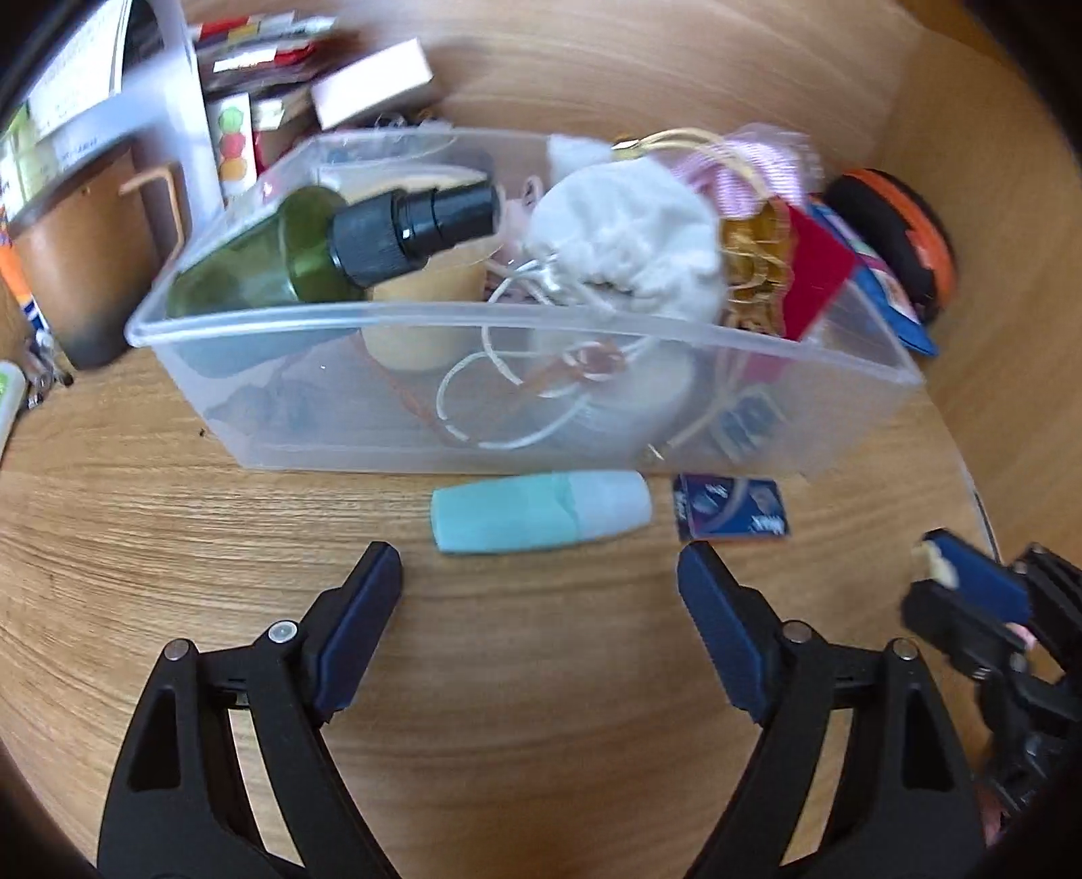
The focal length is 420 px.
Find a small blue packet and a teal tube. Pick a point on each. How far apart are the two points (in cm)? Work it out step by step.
Small blue packet: at (731, 516), depth ≈ 14.4 cm
Teal tube: at (542, 512), depth ≈ 12.7 cm
Difference in the image plane ≈ 7.2 cm
Depth difference = 14.4 − 12.7 = 1.7 cm
Straight-line distance = √(difference in the image plane² + depth difference²) = √(7.2² + 1.7²) = 7.4 cm
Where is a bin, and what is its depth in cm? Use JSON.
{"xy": [474, 315], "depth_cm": 8.1}
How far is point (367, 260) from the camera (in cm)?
7.9
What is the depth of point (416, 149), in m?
0.173
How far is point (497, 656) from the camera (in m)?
0.111
